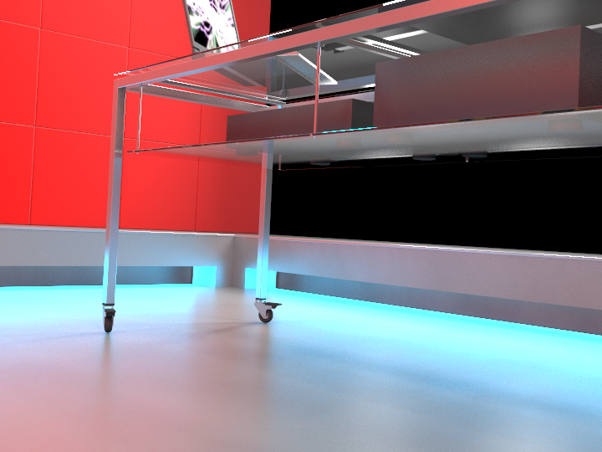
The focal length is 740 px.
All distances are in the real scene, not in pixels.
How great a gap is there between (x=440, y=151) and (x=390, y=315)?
1.24 m

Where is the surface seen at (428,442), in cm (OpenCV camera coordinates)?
(18, 31, 108)

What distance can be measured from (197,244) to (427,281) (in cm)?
120

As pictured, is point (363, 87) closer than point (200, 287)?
Yes

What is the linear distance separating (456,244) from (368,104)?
215 centimetres

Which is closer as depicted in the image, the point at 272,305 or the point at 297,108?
the point at 297,108

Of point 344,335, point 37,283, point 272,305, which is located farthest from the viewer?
point 37,283

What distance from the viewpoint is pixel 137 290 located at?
3.15 metres

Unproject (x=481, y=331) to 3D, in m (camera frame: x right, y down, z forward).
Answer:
(0.57, 0.33, 2.36)

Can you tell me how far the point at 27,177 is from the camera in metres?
3.69

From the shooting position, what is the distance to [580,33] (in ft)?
3.81

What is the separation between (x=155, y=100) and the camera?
4.18 metres

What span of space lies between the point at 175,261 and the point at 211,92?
1424 mm

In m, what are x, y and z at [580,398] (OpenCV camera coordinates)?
(0.53, 0.33, 1.44)

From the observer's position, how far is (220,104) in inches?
86.1

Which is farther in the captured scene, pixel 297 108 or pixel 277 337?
pixel 277 337

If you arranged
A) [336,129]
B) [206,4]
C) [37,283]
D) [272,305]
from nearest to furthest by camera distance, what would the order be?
[336,129] → [206,4] → [272,305] → [37,283]

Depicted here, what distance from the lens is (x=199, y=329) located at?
2103 mm

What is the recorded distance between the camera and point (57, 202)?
12.5 ft

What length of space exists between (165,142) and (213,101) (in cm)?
212

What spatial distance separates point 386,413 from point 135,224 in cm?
308

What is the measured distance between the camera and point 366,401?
1321 millimetres

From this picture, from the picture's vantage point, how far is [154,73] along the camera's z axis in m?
1.82
